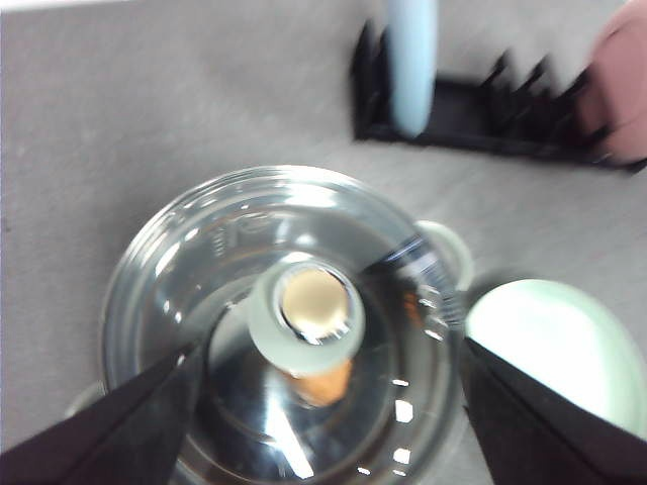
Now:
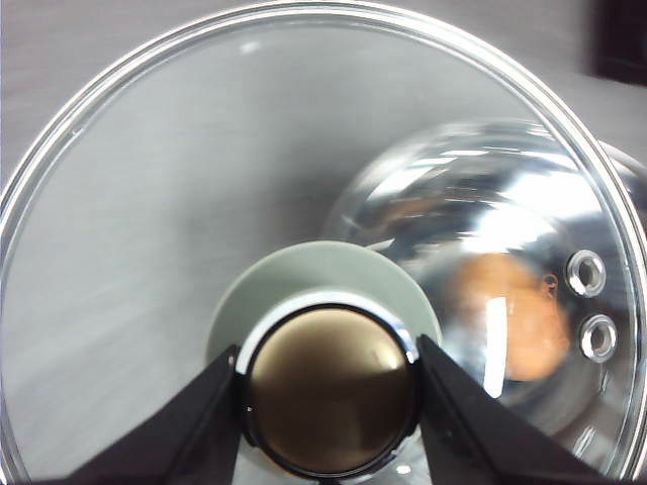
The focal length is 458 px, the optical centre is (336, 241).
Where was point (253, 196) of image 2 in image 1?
[41, 292]
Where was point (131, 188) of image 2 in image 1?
out of view
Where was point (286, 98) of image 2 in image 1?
[70, 189]
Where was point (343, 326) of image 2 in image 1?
moved
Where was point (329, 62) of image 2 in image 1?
[112, 151]
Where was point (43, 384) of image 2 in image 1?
out of view
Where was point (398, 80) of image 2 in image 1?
[185, 160]
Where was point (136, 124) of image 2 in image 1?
out of view
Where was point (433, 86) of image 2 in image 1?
[218, 162]
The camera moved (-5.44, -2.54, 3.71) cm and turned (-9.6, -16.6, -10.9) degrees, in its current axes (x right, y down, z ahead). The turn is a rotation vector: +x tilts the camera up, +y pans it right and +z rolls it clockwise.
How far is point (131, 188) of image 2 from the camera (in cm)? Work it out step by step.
Same point in image 1: out of view, so can't triangulate
Depth by eye ~ 44.5 cm
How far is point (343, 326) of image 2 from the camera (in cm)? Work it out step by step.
Same point in image 1: it moved, so can't triangulate
Depth by eye ~ 8.9 cm
